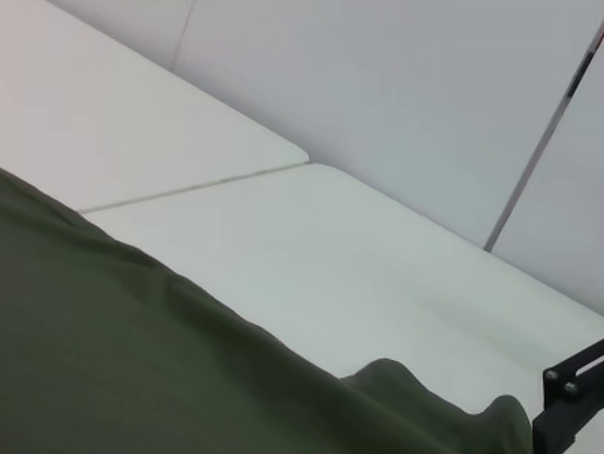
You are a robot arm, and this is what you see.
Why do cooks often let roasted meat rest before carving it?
So it keeps more of its juices
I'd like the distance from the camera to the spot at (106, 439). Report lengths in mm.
397mm.
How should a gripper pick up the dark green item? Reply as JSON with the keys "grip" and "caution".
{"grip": "pinch a raised fold or edge gently", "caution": "lift slowly so the soft material doesn't slip or snag"}
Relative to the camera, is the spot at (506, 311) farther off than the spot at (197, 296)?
Yep.
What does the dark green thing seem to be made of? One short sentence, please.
It seems to be made of soft fabric.
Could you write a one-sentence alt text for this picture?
Dark green cloth lies on a white surface in front of pale grey panels, with part of a black gripper at the right edge.
